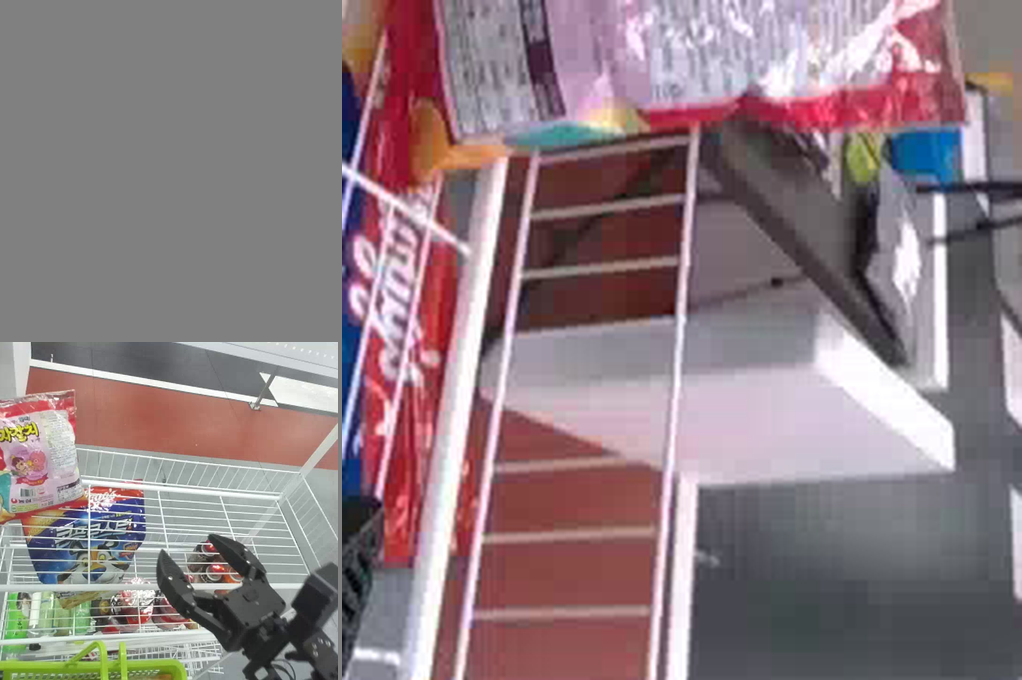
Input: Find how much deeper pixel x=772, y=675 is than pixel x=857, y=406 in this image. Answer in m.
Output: ~1.28 meters.
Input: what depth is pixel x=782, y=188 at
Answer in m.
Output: ~1.36 meters.
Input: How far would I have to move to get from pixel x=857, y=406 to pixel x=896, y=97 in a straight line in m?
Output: ~1.59 meters.
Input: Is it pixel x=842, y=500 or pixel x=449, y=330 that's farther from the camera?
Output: Pixel x=842, y=500.
